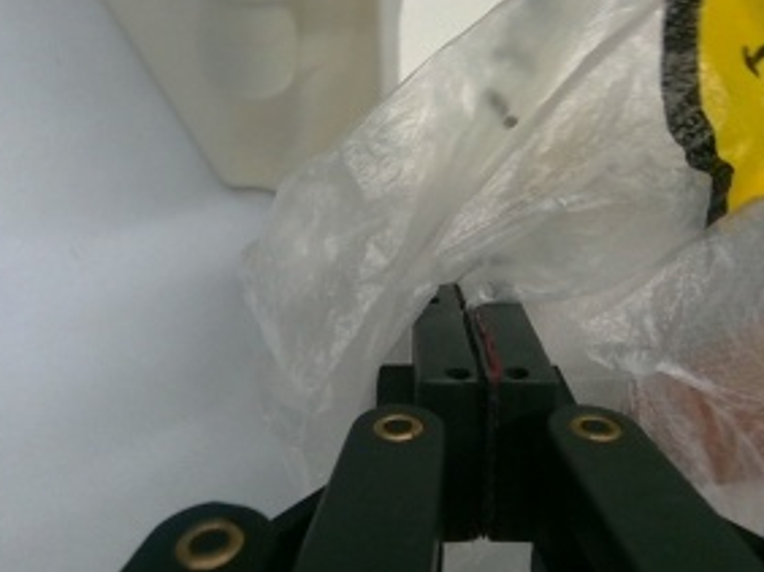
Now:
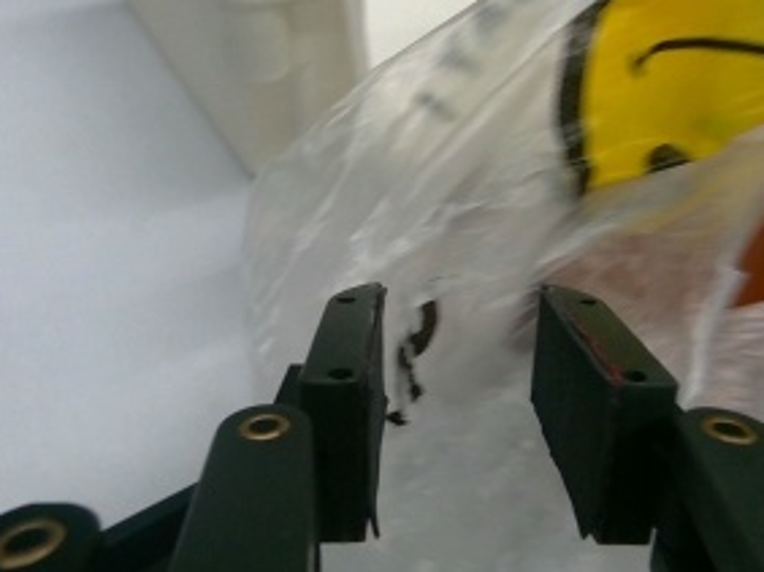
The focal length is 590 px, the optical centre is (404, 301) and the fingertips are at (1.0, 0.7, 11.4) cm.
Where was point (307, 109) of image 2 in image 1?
[312, 119]
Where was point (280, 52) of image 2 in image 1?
[284, 56]
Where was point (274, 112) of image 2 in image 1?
[269, 119]
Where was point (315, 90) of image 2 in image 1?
[324, 98]
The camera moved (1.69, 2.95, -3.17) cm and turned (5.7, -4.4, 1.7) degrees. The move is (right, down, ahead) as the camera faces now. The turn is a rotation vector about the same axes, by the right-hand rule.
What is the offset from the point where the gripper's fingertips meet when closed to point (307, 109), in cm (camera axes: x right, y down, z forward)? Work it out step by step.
Same point in image 1: (312, 119)
Lens distortion: small
Without the rotation = (312, 119) rotated by (-5.7, 4.4, -1.7) degrees = (355, 185)
Disparity in y = 185 - 109 = 76 px
Pixels from centre = 185 - 301 = -116 px
Depth = (focal length * move down - pixels from centre * move ahead) / disparity = (590 * 2.95 - (-116) * (-3.17)) / 76 = (1740.5 - 367.72) / 76 = 1372.78 / 76 = 18.1 cm
Right of the camera = (x - centre x) * depth / focal length = (307 - 404) * 18.1 / 590 = -3.0 cm
Down from the camera = (y - centre y) * depth / focal length = (109 - 301) * 18.1 / 590 = -5.9 cm
Offset = (right, down, depth) - fingertips = (-3.0, -5.9, 18.1) - (1.0, 0.7, 11.4) = (-4.0, -6.6, 6.7) cm
Is that point where the fingertips would close? no
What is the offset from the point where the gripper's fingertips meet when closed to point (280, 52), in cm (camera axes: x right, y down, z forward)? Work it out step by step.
Same point in image 1: (284, 56)
Lens distortion: small
Without the rotation = (284, 56) rotated by (-5.7, 4.4, -1.7) degrees = (328, 128)
Disparity in y = 128 - 52 = 76 px
Pixels from centre = 128 - 301 = -173 px
Depth = (focal length * move down - pixels from centre * move ahead) / disparity = (590 * 2.95 - (-173) * (-3.17)) / 76 = (1740.5 - 548.41) / 76 = 1192.09 / 76 = 15.7 cm
Right of the camera = (x - centre x) * depth / focal length = (280 - 404) * 15.7 / 590 = -3.3 cm
Down from the camera = (y - centre y) * depth / focal length = (52 - 301) * 15.7 / 590 = -6.6 cm
Offset = (right, down, depth) - fingertips = (-3.3, -6.6, 15.7) - (1.0, 0.7, 11.4) = (-4.3, -7.3, 4.3) cm
Is that point where the fingertips would close? no
